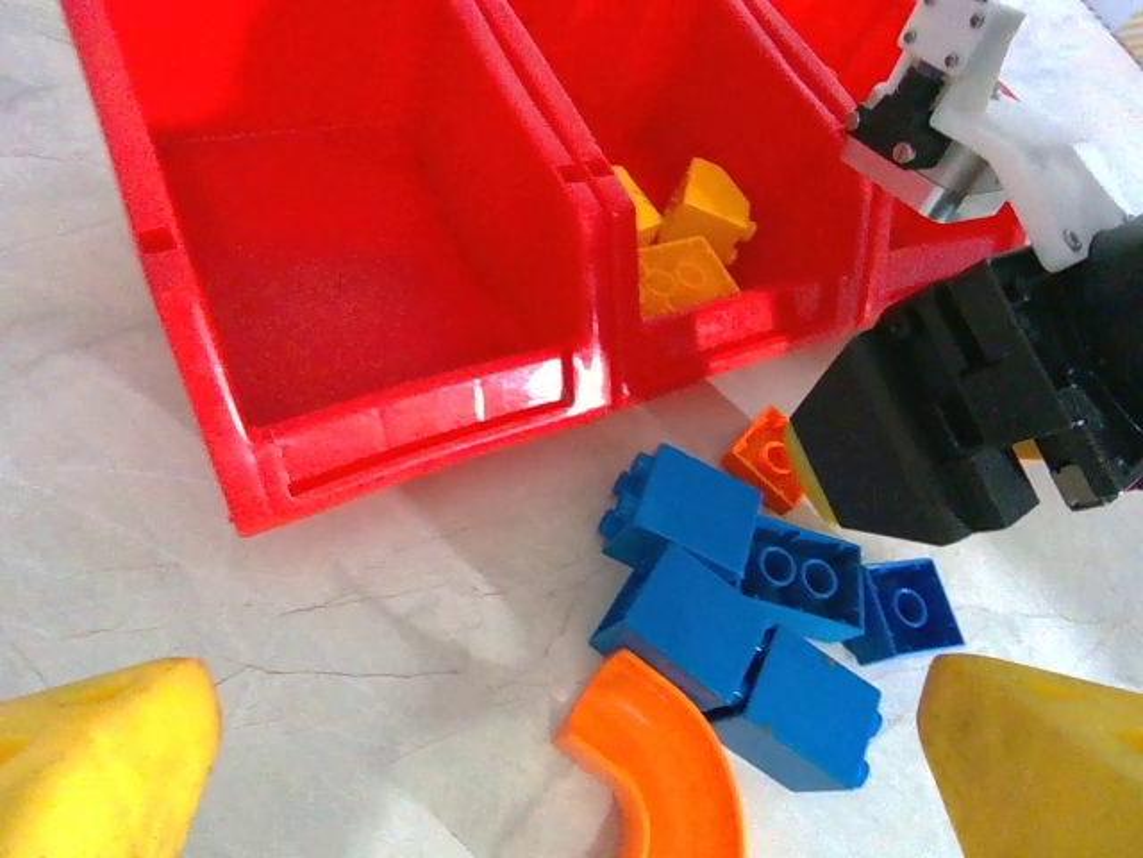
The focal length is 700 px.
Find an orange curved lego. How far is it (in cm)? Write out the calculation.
Pixel: (633, 731)
Endpoints: (614, 791), (715, 734)
Apparent span = √((715 − 614)² + (791 − 734)²) = 116 px
Physical span ≈ 3.4 cm
Distance = focal length × physical span ÷ apparent span = 700 × 3.4 ÷ 116 = 20.5 cm
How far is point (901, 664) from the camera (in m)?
0.256
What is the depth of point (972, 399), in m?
0.168
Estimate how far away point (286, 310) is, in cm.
24.7
